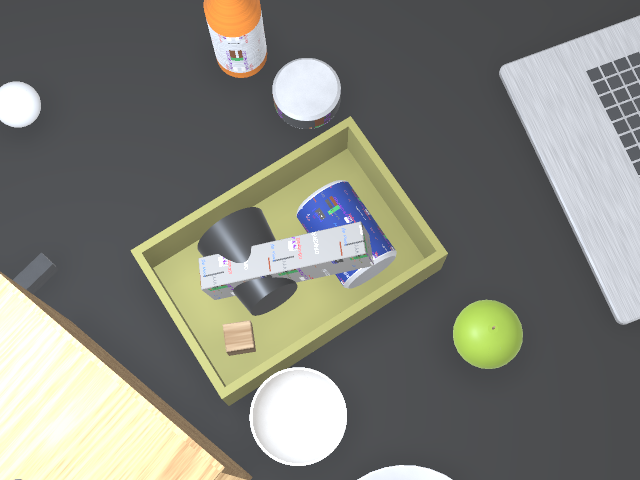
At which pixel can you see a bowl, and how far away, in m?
(298, 416), 1.104 m

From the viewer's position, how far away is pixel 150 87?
4.007ft

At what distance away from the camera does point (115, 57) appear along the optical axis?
1233 mm

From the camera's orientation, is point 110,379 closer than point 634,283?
Yes

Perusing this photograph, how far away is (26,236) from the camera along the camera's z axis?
1.170 m

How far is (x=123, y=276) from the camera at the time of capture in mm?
1155

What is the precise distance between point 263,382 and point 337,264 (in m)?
0.161

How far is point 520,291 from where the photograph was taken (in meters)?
1.144

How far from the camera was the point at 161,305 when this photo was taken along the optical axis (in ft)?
3.757

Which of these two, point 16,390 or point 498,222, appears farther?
point 498,222

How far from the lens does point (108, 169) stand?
46.94 inches

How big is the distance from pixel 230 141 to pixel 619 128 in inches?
19.06

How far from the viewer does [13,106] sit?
1159 mm

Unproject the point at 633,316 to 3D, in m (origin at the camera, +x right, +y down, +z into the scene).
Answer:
(0.368, 0.090, 1.122)

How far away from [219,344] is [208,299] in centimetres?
5.6

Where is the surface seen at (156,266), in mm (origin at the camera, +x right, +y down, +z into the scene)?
(-198, 32, 1155)

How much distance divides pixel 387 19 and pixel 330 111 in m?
0.163

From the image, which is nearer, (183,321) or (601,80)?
(183,321)
